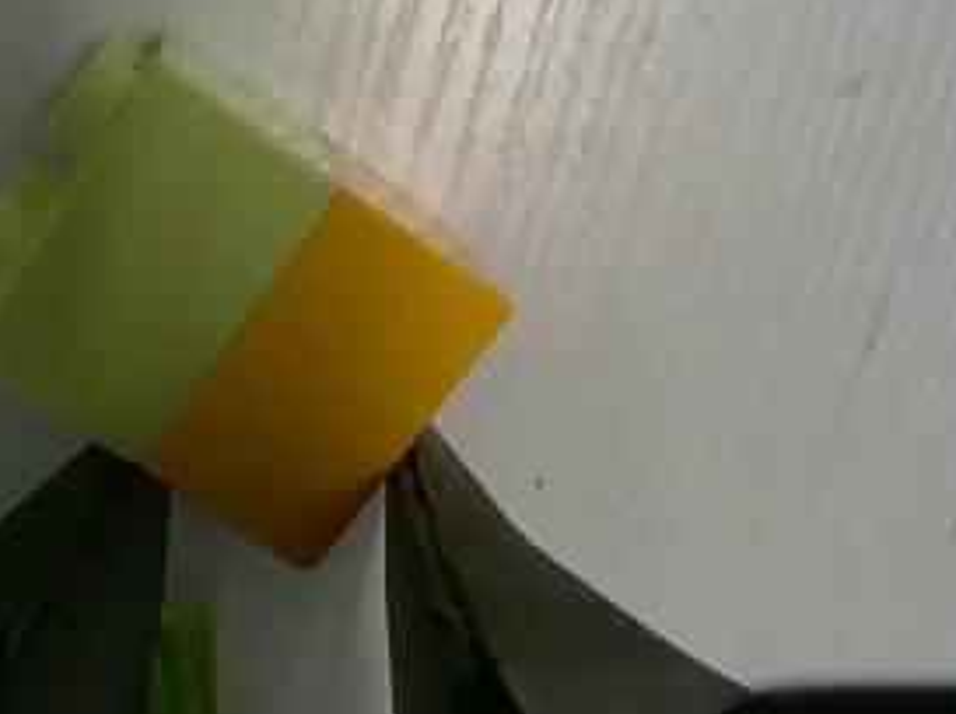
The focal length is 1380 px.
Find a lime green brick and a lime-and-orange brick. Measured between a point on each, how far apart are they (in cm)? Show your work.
Lime green brick: pixel (124, 267), depth ≈ 12.2 cm
Lime-and-orange brick: pixel (215, 299), depth ≈ 12.4 cm
Gap across the image ≈ 0.8 cm
Depth gap = 12.4 − 12.2 = 0.2 cm
Straight-line distance = √(gap across the image² + depth gap²) = √(0.8² + 0.2²) = 0.8 cm
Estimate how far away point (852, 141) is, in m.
0.15
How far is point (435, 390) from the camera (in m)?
0.13
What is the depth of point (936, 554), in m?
0.17
